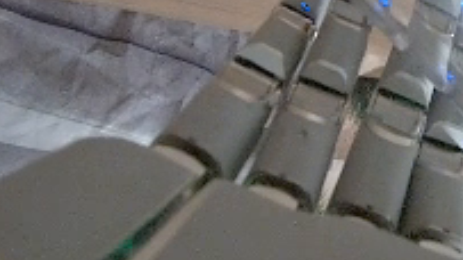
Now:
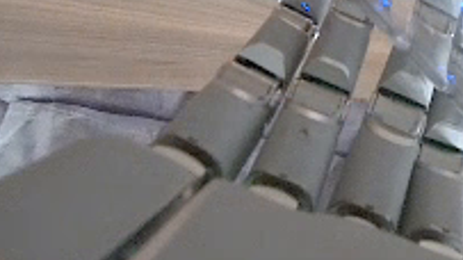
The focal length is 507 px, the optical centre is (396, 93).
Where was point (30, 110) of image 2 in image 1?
out of view
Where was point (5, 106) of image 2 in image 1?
out of view
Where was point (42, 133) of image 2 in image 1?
out of view
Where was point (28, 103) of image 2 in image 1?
out of view
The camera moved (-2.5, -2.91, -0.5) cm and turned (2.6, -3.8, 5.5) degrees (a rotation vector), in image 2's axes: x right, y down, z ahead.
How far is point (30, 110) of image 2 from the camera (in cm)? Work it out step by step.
In image 1: out of view, so can't triangulate
Estimated depth ≈ 48.6 cm
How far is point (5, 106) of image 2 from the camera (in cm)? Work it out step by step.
In image 1: out of view, so can't triangulate
Estimated depth ≈ 47.4 cm
